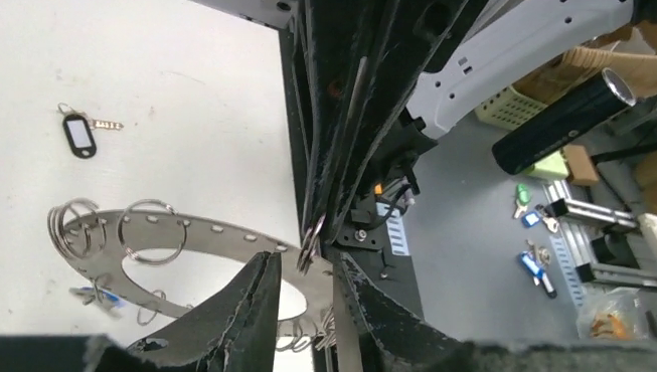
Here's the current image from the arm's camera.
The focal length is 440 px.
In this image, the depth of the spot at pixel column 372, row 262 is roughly fifty-two centimetres.
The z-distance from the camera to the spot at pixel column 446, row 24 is twelve centimetres.
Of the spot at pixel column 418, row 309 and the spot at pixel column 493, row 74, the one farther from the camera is the spot at pixel column 418, row 309.
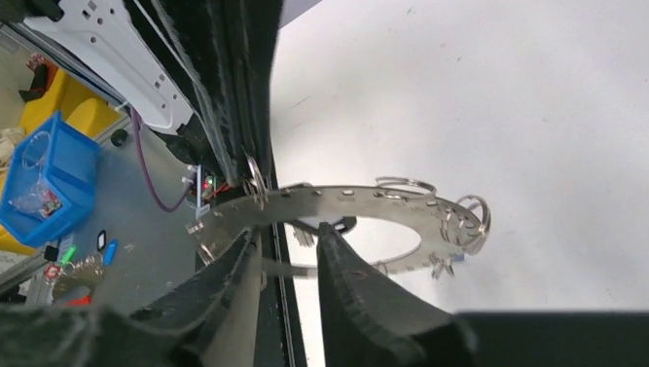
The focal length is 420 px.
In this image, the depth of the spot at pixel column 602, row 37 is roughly forty-three centimetres.
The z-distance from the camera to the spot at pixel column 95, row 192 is eighty-two centimetres.
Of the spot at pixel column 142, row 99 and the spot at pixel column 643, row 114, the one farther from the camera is the spot at pixel column 142, row 99.
